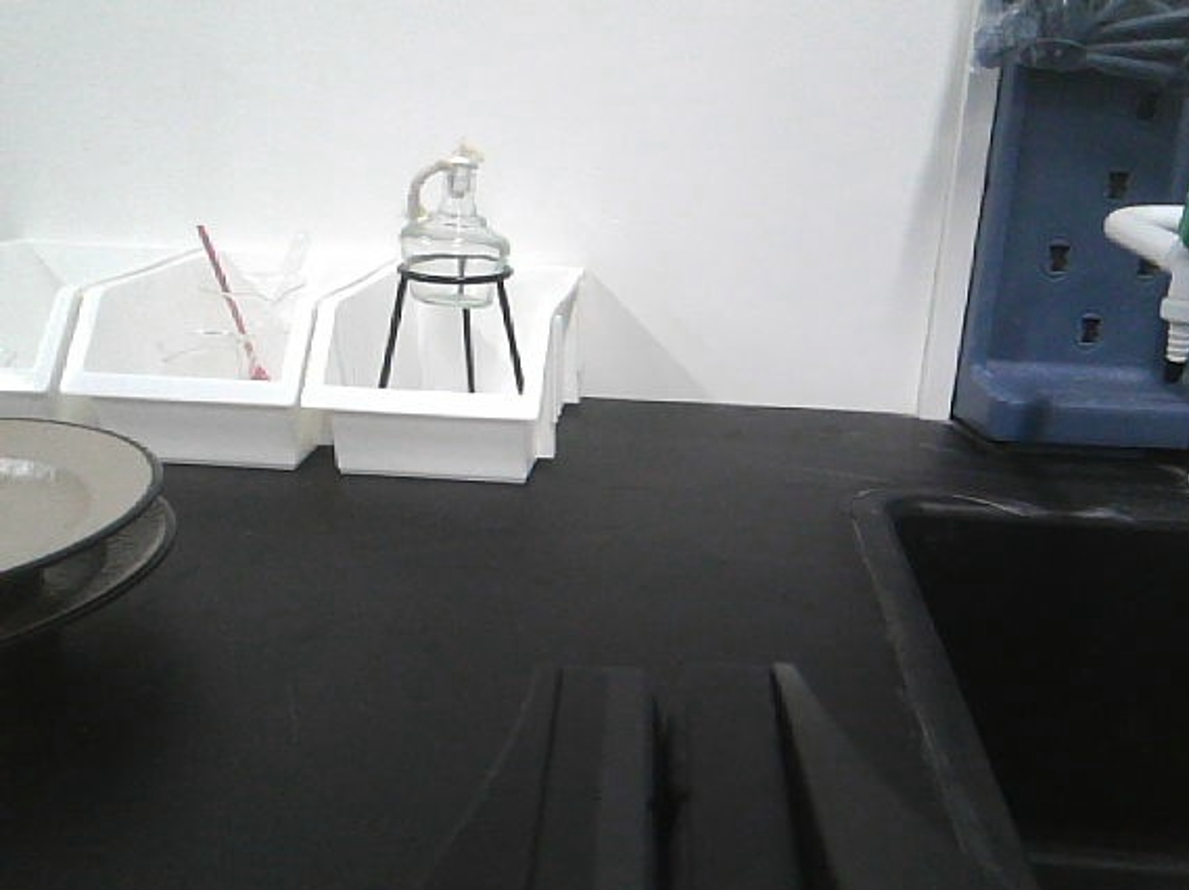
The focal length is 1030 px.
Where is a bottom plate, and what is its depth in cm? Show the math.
Pixel: (80, 583)
Edge pixels: (74, 557), (101, 604)
Apparent span = sqrt((101 - 74)**2 + (604 - 557)**2) = 54 px
Real span ~ 2.3 cm
Distance = focal length * real span / apparent span = 1030 * 2.3 / 54 = 43.9 cm
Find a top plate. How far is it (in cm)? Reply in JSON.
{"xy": [76, 481], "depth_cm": 51.6}
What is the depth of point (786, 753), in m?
0.101
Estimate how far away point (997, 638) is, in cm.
72.2
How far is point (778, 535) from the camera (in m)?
0.646
